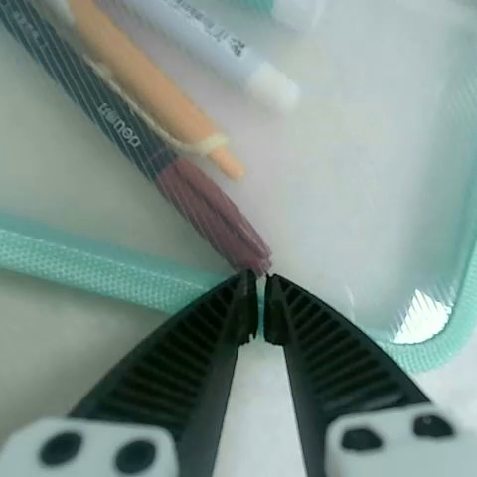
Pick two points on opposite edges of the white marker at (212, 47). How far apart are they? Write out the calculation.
True size ~ 1.3 cm
Edge pixels: (203, 61), (225, 30)
Apparent size = sqrt((225 - 203)**2 + (61 - 30)**2) = 38 px
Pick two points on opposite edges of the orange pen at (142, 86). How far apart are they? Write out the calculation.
True size ~ 1.3 cm
Edge pixels: (132, 97), (159, 70)
Apparent size = sqrt((159 - 132)**2 + (97 - 70)**2) = 38 px
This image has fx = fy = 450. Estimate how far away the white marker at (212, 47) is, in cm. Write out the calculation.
Distance from the camera = focal length * true size / apparent size = 450 * 1.3 / 38 = 15.4 cm
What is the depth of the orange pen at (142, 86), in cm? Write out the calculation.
Distance from the camera = focal length * true size / apparent size = 450 * 1.3 / 38 = 15.4 cm
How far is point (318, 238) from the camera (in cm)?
15.2
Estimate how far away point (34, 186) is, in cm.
14.4
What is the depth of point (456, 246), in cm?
15.7
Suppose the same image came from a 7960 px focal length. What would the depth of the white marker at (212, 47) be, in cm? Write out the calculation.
Distance from the camera = focal length * true size / apparent size = 7960 * 1.3 / 38 = 272.3 cm
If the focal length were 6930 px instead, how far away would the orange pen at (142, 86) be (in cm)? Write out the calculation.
Distance from the camera = focal length * true size / apparent size = 6930 * 1.3 / 38 = 237.1 cm
